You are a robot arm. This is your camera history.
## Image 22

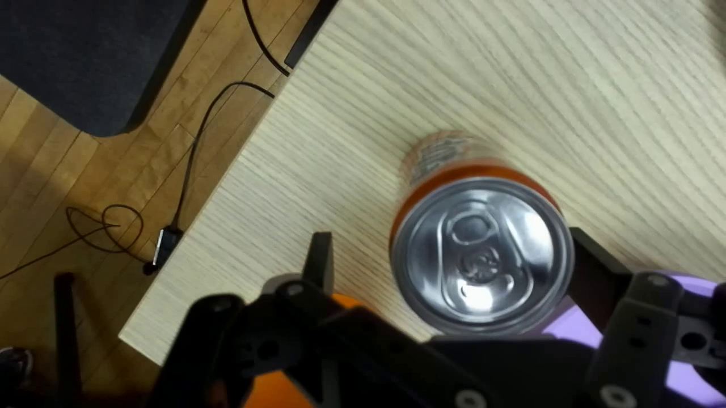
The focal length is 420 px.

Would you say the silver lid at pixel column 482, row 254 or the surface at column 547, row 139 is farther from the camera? The surface at column 547, row 139 sits farther back.
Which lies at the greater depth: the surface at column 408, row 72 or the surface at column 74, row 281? That would be the surface at column 74, row 281.
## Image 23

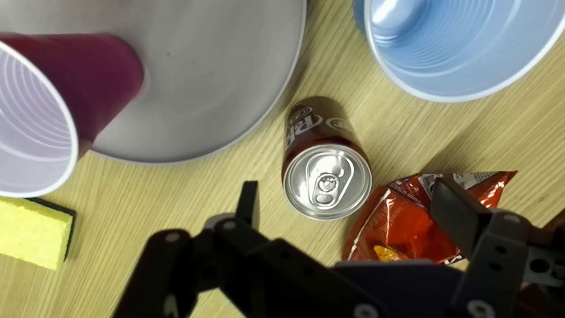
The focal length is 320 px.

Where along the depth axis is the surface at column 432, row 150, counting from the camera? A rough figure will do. The surface at column 432, row 150 sits about 12 inches away.
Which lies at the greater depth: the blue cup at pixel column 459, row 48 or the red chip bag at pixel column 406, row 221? The red chip bag is the farther one.
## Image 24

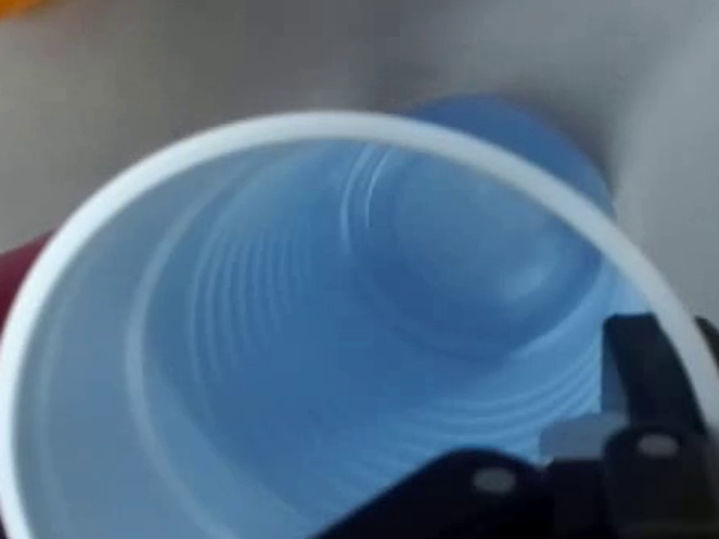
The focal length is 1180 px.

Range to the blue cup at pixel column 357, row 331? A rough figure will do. Roughly 9 inches from the viewpoint.
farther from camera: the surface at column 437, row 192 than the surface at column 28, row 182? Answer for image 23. no
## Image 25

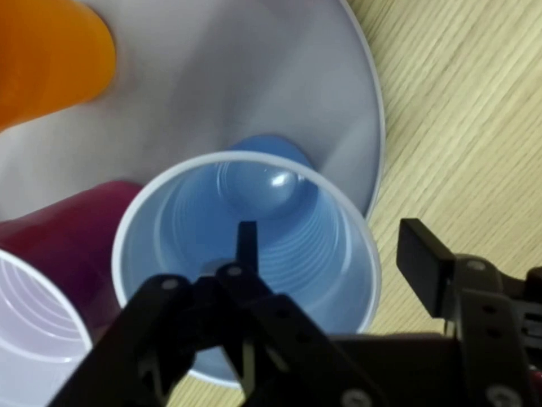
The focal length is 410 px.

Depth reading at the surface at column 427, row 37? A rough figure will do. Roughly 9 inches from the viewpoint.
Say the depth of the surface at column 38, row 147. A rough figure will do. I'd say 10 inches.
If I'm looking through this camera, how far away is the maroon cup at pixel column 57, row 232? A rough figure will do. It's about 7 inches away.
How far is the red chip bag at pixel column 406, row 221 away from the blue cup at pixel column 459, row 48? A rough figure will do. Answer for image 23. ~6 inches
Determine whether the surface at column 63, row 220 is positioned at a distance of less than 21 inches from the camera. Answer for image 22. no
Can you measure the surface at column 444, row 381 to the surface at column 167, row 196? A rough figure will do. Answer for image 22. ~44 inches
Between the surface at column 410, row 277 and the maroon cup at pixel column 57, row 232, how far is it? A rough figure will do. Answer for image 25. That's roughly 6 inches.
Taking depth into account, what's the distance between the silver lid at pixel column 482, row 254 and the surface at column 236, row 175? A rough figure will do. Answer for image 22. Close to 6 inches.
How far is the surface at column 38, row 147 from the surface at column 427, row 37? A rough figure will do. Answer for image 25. About 10 inches, straight-line.
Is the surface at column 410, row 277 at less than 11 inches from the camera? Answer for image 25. yes
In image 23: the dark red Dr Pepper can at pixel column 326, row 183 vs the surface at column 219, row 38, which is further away The surface at column 219, row 38 is the more distant one.
